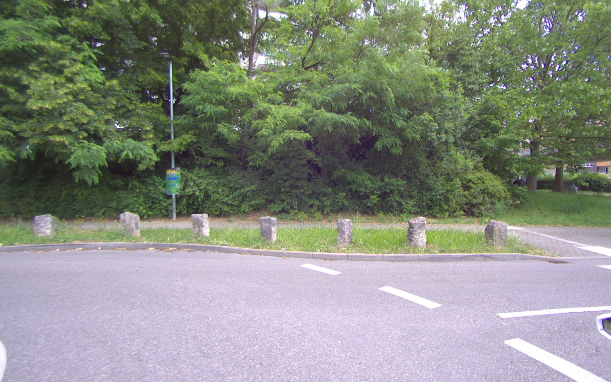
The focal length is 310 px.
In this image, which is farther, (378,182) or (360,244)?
(378,182)

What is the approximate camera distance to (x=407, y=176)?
14533 millimetres

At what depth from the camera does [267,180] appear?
14.0 metres

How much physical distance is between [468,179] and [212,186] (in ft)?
34.7

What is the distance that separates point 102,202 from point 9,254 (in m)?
5.43

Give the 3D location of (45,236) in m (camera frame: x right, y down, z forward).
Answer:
(-6.78, 1.08, 8.12)

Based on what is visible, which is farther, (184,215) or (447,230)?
(184,215)

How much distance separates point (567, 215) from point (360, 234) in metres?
11.4

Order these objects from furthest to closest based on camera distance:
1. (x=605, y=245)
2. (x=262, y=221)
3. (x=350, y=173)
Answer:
1. (x=350, y=173)
2. (x=605, y=245)
3. (x=262, y=221)

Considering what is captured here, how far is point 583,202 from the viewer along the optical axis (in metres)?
15.1

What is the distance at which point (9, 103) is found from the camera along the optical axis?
9.71m

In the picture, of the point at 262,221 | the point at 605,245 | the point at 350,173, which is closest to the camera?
the point at 262,221

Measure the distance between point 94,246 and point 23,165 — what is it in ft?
23.0

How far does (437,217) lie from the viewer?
40.5 feet

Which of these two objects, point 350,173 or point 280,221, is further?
point 350,173

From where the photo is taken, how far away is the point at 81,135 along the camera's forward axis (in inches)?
416

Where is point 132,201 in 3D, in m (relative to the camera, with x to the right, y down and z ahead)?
(-6.52, 0.27, 11.62)

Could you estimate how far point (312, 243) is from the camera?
740 cm

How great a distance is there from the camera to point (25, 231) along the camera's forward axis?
26.9 ft

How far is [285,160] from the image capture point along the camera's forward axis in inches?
548

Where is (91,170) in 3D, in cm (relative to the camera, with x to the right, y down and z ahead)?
(-698, -71, 1012)

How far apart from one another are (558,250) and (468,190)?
219 inches

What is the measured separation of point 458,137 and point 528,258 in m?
9.13
